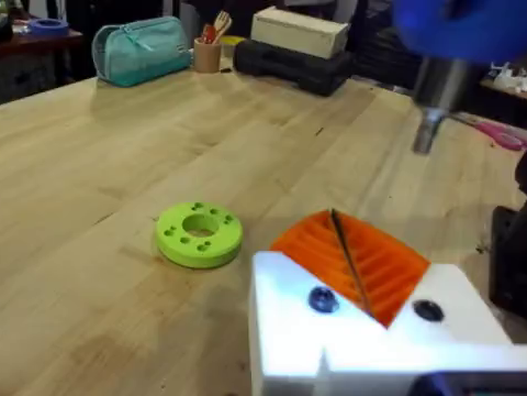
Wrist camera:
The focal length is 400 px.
Between the bright green round disc near (198, 227) and the teal pouch near (139, 48), the distance is forty-five centimetres.
The breadth of the teal pouch is about eleven centimetres.
Width-wise, the bright green round disc comes in at eight centimetres.
In the comparison between the bright green round disc and the teal pouch, the closer to the camera is the bright green round disc.
